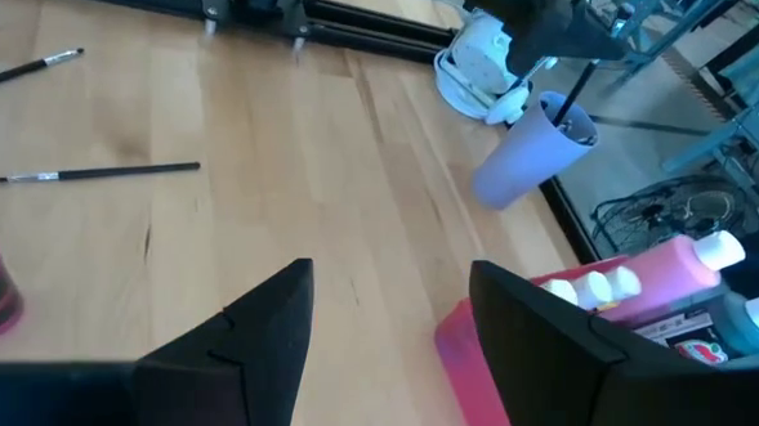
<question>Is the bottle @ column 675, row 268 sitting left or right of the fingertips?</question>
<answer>Right, judging by the image.</answer>
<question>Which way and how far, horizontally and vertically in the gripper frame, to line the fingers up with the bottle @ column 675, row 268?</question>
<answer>The gripper should go 26.4 cm to the right and 12.0 cm down.</answer>
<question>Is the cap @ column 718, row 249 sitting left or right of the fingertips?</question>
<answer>Right, judging by the image.</answer>
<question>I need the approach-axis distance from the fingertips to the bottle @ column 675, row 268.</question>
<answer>Approx. 22.1 cm.</answer>
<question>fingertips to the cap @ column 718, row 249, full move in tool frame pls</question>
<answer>The fingertips will meet the cap @ column 718, row 249 after a gripper-frame move of 28.7 cm to the right, 9.8 cm down and 21.4 cm forward.</answer>
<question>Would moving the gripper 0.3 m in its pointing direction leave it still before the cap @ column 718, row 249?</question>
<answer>No.</answer>
